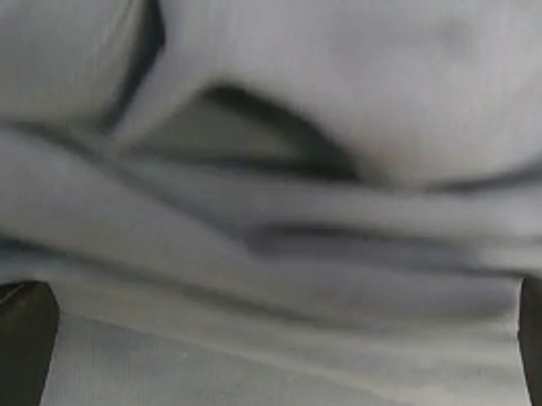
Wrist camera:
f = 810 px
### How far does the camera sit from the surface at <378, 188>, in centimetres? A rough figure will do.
16

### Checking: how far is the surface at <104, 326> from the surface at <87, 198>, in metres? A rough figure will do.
0.03

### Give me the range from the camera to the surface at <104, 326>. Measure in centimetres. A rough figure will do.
16

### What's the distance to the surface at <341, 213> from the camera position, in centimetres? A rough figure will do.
16

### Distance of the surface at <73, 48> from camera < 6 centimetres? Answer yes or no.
No

